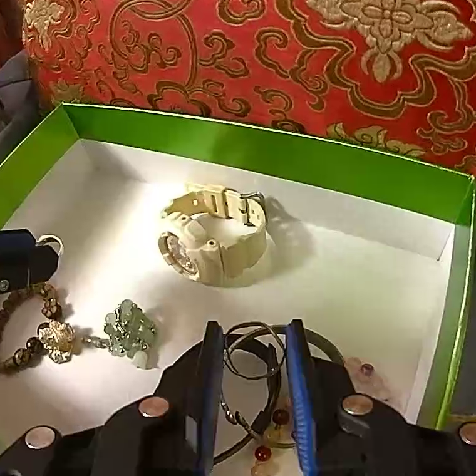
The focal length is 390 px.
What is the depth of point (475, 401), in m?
0.161
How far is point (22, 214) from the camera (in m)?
0.238
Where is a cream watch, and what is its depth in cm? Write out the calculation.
Position in the image: (205, 260)
Endpoints: (160, 235), (265, 235)
Size in pixels = 265 - 160 = 105 px
Actual size ≈ 5.8 cm
Depth = focal length · actual size / size in pixels = 390 · 5.8 / 105 = 21.5 cm
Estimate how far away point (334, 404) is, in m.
0.083
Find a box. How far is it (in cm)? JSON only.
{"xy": [372, 235], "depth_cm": 21.8}
